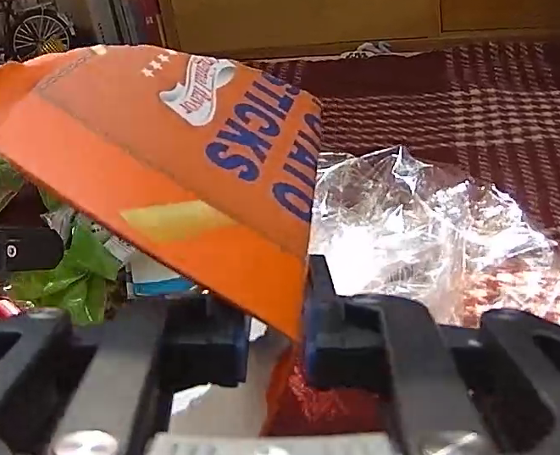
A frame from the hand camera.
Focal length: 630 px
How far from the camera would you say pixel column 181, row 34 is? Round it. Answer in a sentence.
The estimated depth of pixel column 181, row 34 from the camera is 22 in.
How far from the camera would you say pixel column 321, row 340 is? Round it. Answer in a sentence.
The estimated depth of pixel column 321, row 340 from the camera is 4 in.
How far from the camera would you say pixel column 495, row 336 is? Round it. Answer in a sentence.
The estimated depth of pixel column 495, row 336 from the camera is 3 in.
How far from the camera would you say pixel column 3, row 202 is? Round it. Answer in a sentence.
The estimated depth of pixel column 3, row 202 from the camera is 16 in.
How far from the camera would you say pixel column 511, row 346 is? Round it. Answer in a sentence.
The estimated depth of pixel column 511, row 346 from the camera is 3 in.
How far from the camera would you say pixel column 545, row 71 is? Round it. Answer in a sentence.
The estimated depth of pixel column 545, row 71 from the camera is 17 in.
